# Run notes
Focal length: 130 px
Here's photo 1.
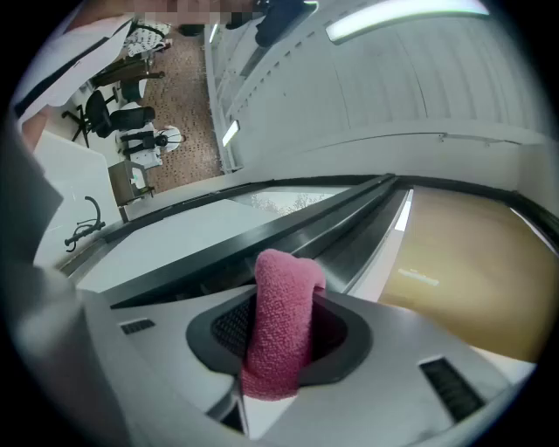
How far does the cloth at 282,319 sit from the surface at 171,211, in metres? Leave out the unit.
1.749
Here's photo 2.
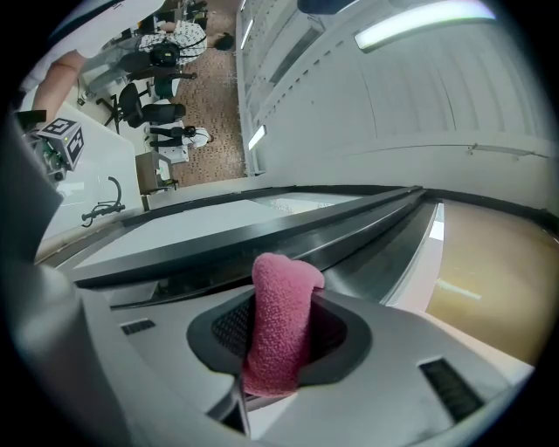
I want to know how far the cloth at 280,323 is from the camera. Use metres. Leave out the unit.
0.072
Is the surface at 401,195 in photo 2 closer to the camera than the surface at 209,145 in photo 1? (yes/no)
yes
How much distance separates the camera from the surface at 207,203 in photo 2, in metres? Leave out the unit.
1.469
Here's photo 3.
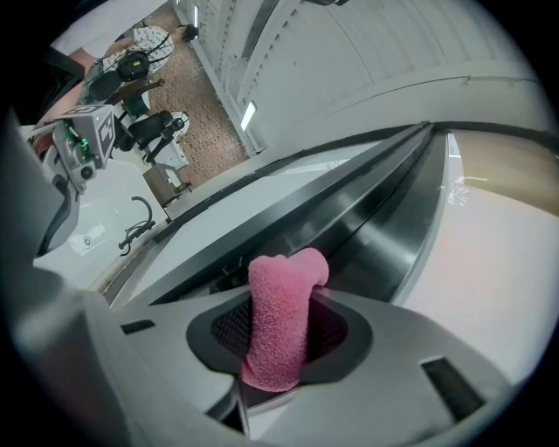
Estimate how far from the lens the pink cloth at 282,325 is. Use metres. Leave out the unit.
0.072
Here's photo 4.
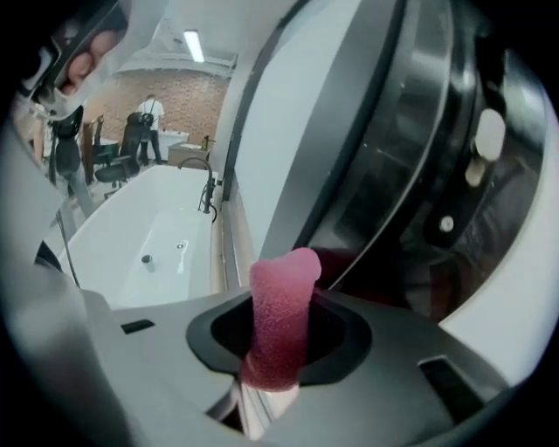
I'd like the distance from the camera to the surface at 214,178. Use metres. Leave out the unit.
0.992
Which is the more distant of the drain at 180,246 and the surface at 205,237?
drain at 180,246
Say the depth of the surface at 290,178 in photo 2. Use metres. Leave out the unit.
2.065
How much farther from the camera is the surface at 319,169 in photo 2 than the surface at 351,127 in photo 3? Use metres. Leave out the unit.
0.437
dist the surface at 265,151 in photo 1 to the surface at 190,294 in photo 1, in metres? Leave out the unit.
2.151
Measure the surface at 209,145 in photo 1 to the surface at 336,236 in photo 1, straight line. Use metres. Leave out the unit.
3.937
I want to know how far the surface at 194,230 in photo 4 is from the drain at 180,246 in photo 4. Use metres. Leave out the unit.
0.229
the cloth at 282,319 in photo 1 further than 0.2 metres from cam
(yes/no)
no
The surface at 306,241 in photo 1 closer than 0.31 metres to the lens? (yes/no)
yes
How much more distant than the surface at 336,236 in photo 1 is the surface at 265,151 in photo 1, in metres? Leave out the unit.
1.701
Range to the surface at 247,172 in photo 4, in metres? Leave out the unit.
0.820
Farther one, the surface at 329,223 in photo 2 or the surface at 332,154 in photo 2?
surface at 332,154 in photo 2
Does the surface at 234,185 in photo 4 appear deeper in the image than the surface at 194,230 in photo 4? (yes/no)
yes
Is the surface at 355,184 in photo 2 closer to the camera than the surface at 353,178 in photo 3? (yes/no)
no
